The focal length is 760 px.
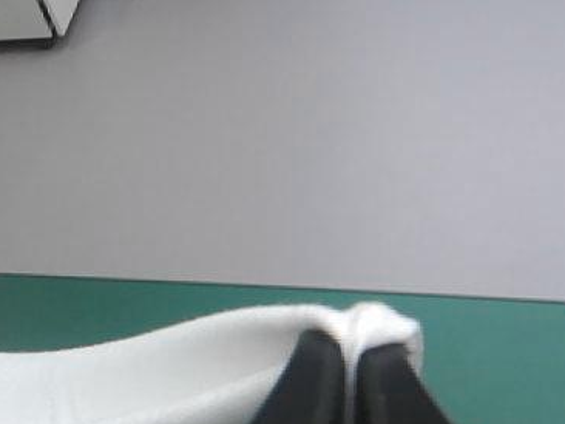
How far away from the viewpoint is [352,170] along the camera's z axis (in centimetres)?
70.1

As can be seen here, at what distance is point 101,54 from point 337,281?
442 mm

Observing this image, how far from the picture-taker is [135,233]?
2.268ft

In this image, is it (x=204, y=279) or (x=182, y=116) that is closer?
(x=204, y=279)

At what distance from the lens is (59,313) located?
63.2cm

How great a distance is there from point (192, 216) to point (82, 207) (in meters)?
0.109

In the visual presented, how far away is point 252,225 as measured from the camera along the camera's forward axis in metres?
0.674

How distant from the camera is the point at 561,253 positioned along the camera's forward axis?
1.968 feet

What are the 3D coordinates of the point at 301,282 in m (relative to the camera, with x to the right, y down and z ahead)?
(0.016, 0.058, 0.623)

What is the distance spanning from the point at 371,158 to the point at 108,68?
0.340 meters

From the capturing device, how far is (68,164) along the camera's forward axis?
76.8 centimetres

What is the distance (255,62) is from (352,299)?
34.7 cm

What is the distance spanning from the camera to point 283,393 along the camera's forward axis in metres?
0.097

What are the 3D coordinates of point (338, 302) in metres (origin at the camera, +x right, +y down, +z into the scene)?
(0.044, 0.071, 0.596)

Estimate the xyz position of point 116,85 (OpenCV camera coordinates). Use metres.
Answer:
(-0.180, -0.139, 0.845)

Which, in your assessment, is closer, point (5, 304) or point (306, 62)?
point (5, 304)

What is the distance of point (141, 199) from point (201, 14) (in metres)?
0.303

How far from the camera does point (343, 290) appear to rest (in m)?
0.606

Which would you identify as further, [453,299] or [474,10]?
[474,10]

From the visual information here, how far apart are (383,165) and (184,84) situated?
256mm

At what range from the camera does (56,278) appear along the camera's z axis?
659 millimetres
